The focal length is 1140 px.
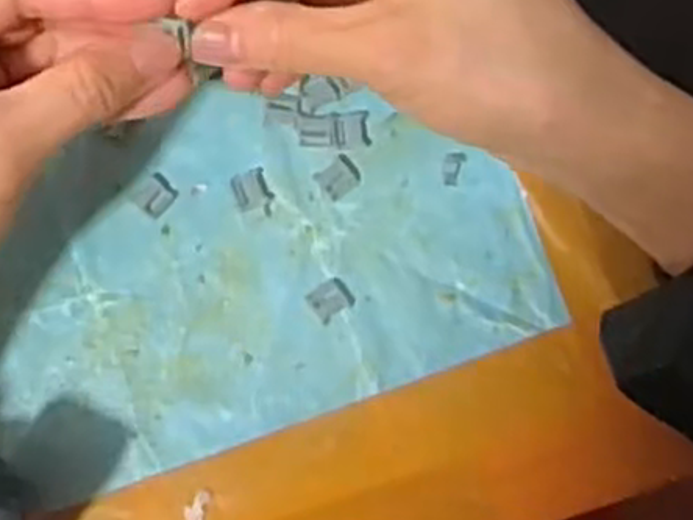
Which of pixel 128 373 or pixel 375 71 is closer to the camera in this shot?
pixel 375 71

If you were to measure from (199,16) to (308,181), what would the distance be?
0.291 feet

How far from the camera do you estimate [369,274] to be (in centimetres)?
39.2

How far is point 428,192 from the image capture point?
0.399 m

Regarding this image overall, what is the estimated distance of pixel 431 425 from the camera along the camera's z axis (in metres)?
0.384

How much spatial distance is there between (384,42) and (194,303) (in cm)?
12.3

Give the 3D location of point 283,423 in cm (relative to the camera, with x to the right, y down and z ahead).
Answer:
(-2.1, 5.4, 38.1)

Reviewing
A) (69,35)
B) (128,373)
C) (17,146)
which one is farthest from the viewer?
(128,373)

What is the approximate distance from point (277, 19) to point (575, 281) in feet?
0.464

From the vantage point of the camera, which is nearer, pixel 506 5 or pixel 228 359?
pixel 506 5

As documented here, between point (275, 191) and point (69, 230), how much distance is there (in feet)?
0.238

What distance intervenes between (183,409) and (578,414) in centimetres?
13.0

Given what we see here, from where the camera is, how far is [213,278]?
0.389 metres

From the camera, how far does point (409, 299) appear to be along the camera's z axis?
39.1 centimetres

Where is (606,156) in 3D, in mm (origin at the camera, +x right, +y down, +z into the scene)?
(71, -28, 317)

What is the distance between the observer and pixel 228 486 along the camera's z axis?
376 millimetres

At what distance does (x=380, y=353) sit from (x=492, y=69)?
117 millimetres

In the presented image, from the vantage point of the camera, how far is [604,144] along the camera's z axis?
31.5 cm

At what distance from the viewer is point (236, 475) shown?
1.236 ft

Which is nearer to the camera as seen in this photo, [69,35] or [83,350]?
[69,35]

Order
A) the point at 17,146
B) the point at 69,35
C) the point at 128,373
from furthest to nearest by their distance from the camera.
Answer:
1. the point at 128,373
2. the point at 69,35
3. the point at 17,146

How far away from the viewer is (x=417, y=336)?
1.275 feet

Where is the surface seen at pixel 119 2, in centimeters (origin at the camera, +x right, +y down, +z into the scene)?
(-6.5, -7.4, 32.1)
